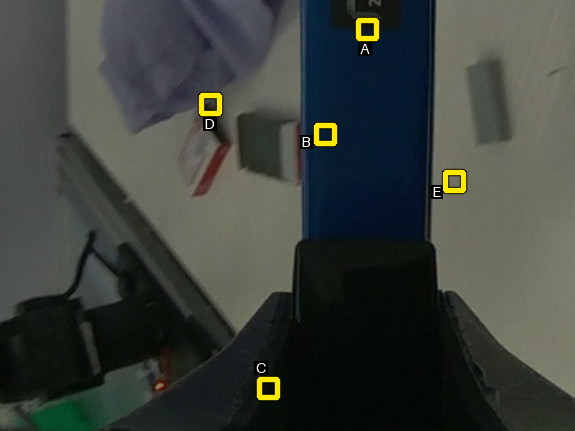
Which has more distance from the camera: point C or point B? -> Point B sits farther back.
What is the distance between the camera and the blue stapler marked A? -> The blue stapler marked A sits about 126 millimeters away.
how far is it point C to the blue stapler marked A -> The distance is about 66 millimeters.
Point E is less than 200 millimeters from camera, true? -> no
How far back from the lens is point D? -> Maybe 535 millimeters.
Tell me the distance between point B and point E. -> Just about 222 millimeters.
